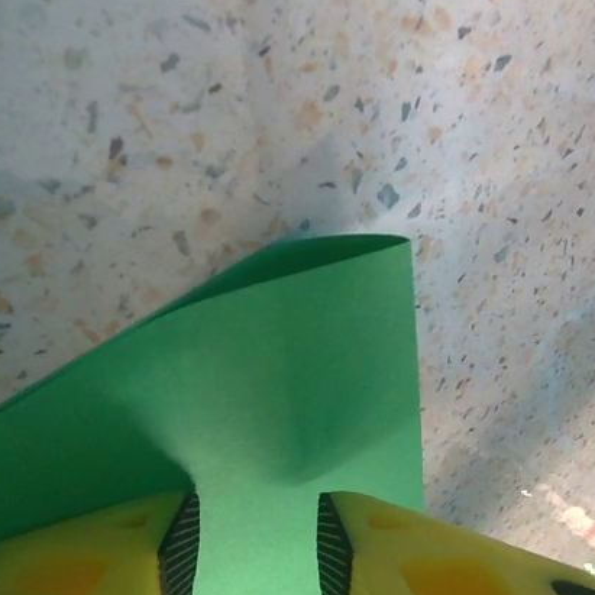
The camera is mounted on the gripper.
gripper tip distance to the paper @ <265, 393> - 2 cm
